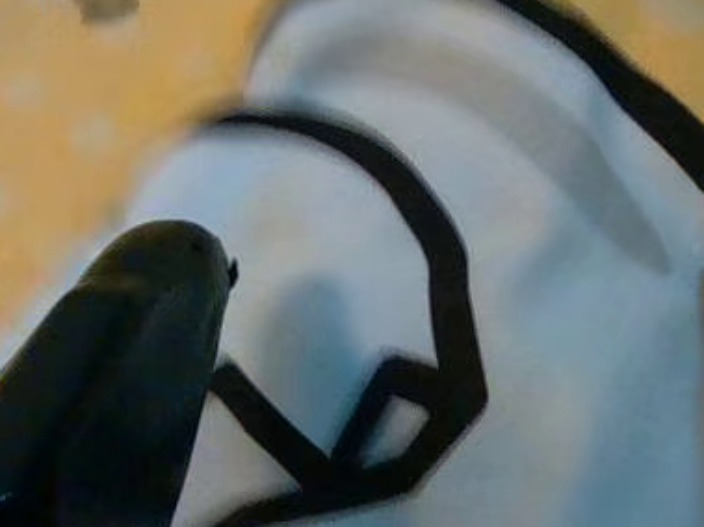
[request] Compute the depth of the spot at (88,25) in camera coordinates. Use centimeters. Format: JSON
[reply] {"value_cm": 18.7}
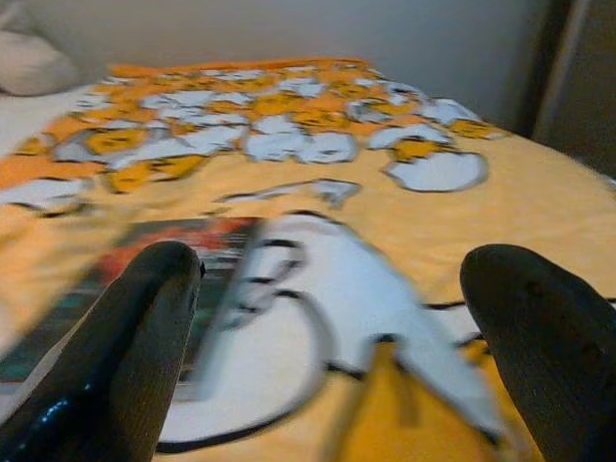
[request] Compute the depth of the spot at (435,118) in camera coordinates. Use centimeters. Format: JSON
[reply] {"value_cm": 71.3}
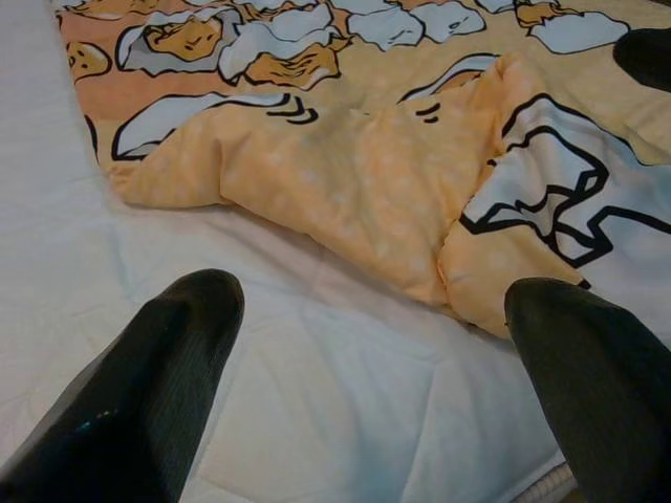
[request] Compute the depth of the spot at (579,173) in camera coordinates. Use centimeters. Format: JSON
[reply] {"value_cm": 28.9}
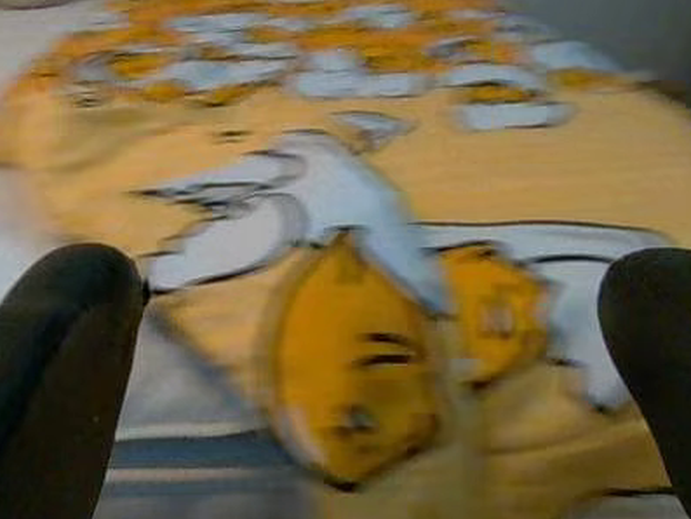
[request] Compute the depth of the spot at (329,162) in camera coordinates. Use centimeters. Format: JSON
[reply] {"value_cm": 54.8}
